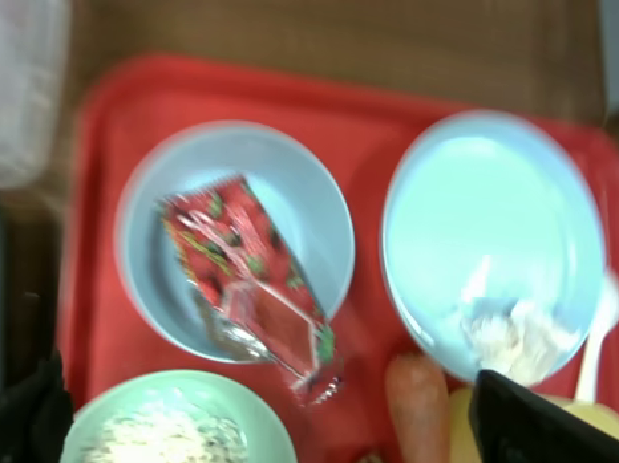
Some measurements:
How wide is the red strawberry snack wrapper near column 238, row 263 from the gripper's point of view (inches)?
2 in
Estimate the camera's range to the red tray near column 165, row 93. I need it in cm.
26 cm
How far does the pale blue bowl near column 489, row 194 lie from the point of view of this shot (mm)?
314 mm
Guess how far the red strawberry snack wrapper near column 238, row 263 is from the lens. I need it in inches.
9 in
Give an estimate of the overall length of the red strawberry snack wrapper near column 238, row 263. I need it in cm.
14 cm
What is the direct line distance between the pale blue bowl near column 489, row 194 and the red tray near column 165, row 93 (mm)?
237 mm
